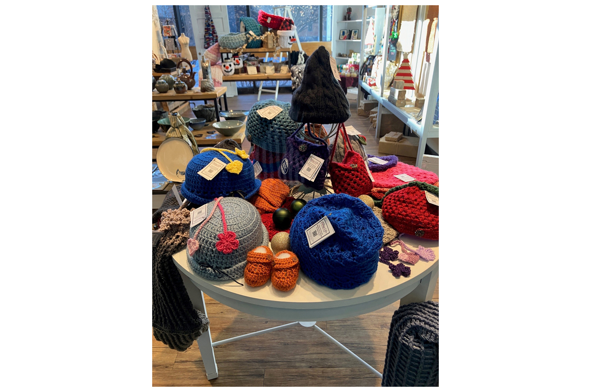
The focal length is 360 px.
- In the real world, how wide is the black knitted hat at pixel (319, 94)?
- Around 6.3 inches.
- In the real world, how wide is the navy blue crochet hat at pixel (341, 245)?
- Around 9.4 inches.
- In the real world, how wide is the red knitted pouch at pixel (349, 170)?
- Around 4.5 inches.
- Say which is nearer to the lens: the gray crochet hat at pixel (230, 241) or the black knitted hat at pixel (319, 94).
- The gray crochet hat.
